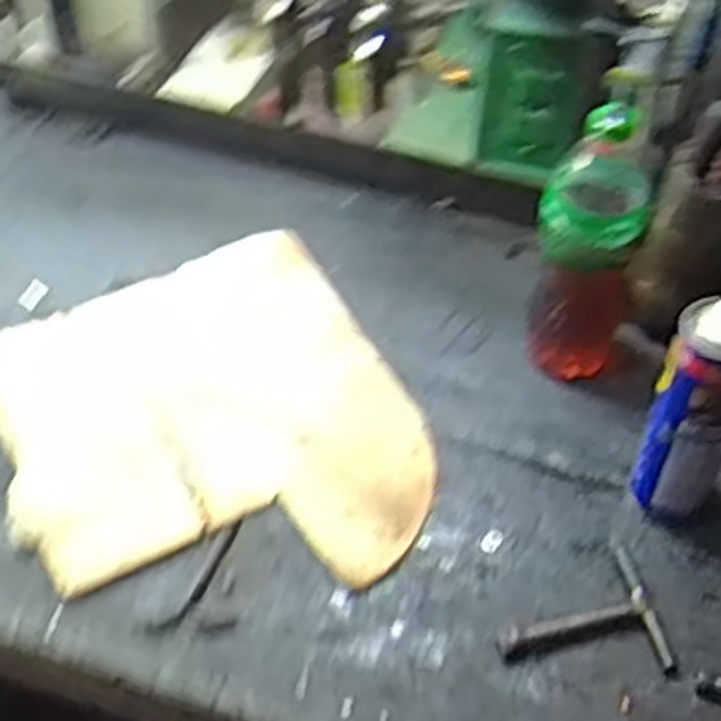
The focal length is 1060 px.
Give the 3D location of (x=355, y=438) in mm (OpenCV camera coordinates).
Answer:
(-4, 68, 920)

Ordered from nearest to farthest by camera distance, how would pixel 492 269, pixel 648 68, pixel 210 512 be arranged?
pixel 210 512 → pixel 492 269 → pixel 648 68

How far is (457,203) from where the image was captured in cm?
112.6

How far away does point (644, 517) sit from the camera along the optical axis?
0.861 metres

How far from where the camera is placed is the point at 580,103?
1.151 m

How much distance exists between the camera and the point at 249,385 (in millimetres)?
927

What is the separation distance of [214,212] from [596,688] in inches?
23.16

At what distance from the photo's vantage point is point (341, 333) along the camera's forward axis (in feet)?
3.273

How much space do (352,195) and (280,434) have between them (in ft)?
1.100

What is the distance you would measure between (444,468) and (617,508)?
14.7 cm

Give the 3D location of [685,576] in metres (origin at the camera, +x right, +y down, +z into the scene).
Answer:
(0.256, 0.171, 0.830)

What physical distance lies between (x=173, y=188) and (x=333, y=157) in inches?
6.72

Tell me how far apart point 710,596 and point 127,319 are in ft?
1.841

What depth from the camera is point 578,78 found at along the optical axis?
111.9 cm

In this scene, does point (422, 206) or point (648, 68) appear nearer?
point (422, 206)

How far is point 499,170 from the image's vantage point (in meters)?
1.119

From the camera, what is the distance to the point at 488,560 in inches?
33.34

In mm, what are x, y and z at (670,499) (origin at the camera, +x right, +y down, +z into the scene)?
(249, 112, 845)

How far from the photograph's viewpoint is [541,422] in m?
0.922

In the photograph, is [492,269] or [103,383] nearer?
[103,383]

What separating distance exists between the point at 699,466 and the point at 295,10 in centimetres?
52.2

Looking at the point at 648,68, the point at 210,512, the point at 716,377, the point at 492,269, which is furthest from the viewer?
the point at 648,68
